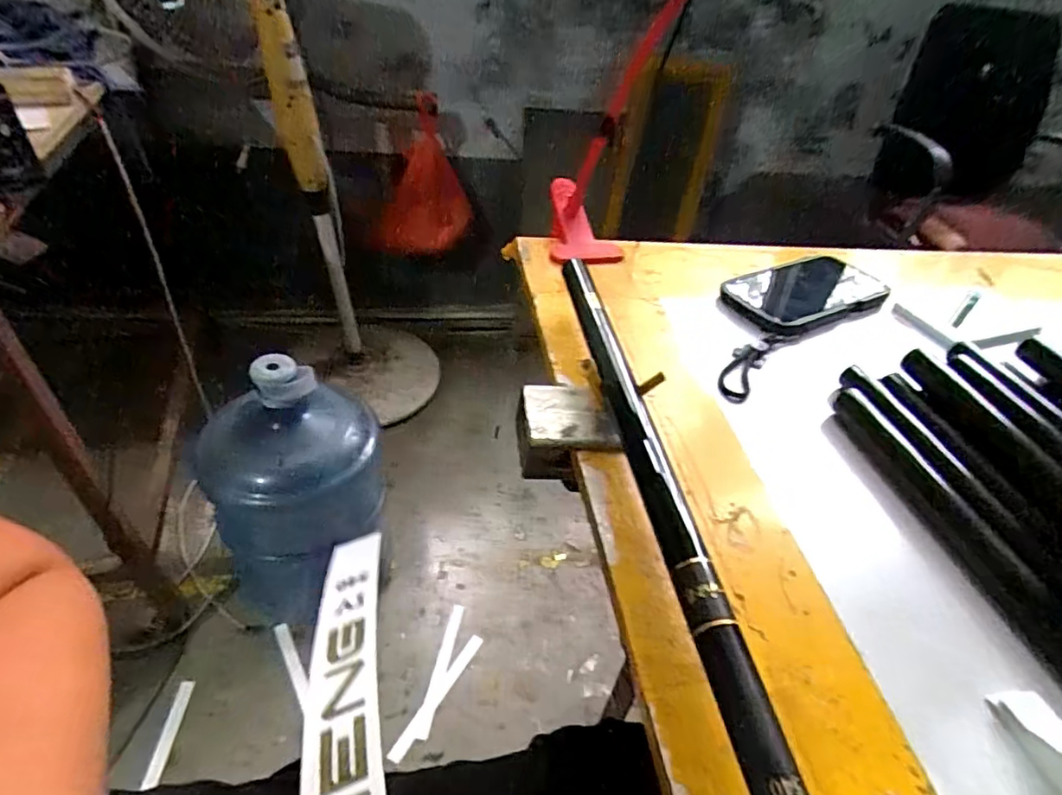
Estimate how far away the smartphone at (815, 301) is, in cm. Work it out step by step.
Edges: (738, 314), (877, 277)
Actual span across the line of sight ≈ 13.2 cm
Apparent span = √((877 − 738)² + (314 − 277)²) = 144 px
Focal length ≈ 590 px
Distance from the camera = focal length × actual span / apparent span = 590 × 13.2 / 144 = 54.1 cm
